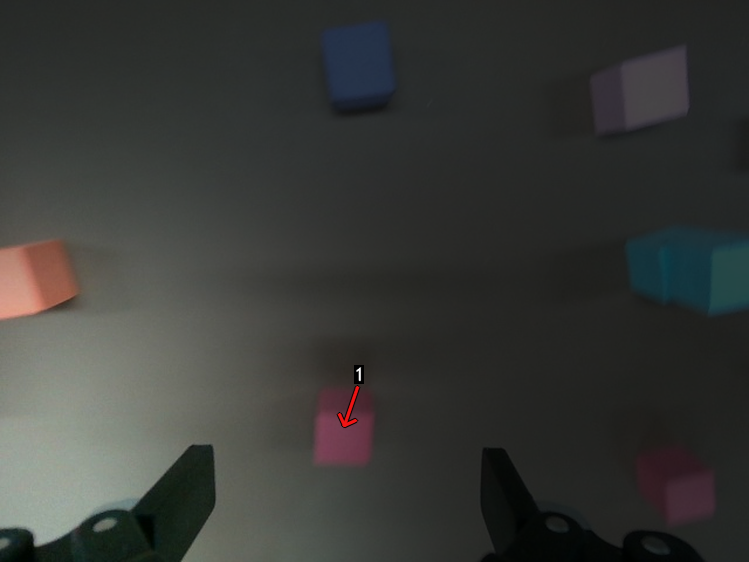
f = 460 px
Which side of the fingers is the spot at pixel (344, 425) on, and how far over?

The TCP must translate sideways to align with the spot at pixel (344, 425), by 26 millimeters left.

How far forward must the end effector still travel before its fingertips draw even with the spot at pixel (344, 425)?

In the pointing direction, the distance still to close between the jaws and the spot at pixel (344, 425) is 309 millimeters.

